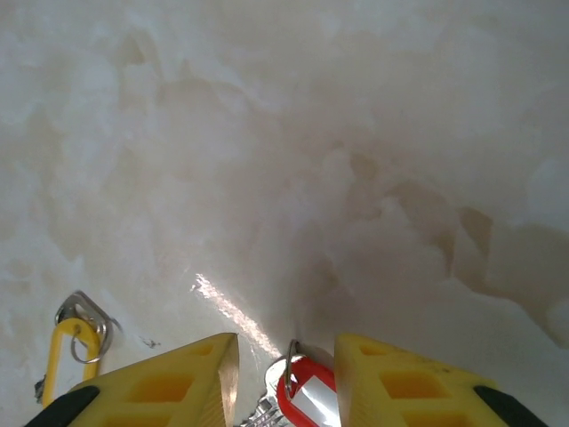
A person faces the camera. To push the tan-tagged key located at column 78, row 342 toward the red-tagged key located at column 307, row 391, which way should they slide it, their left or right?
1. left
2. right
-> 1. left
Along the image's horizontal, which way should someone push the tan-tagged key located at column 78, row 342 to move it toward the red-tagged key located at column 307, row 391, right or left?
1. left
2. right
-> 2. right
